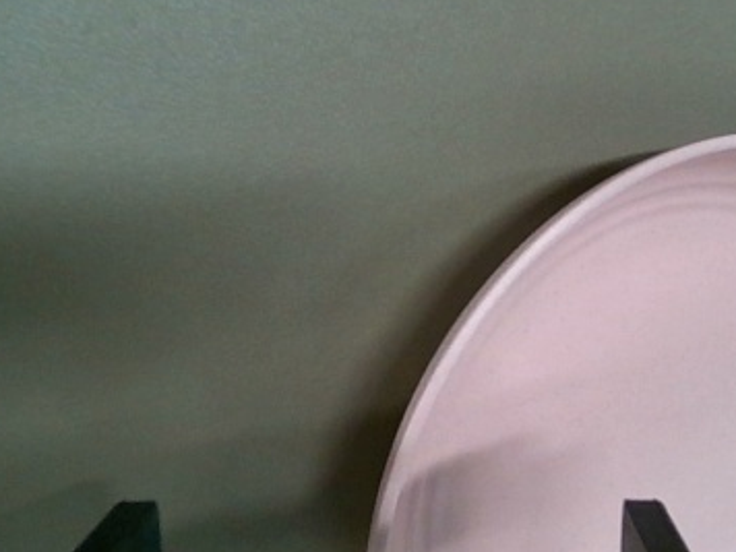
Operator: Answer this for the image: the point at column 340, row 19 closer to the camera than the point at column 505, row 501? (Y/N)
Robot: Y
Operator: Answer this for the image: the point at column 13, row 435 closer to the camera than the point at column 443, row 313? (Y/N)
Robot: Y
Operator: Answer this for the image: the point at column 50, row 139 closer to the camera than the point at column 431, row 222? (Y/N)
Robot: Y
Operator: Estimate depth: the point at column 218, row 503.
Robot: around 17.8 centimetres
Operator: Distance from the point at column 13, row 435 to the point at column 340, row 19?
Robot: around 10.3 centimetres
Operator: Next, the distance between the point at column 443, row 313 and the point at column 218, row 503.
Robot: around 6.4 centimetres
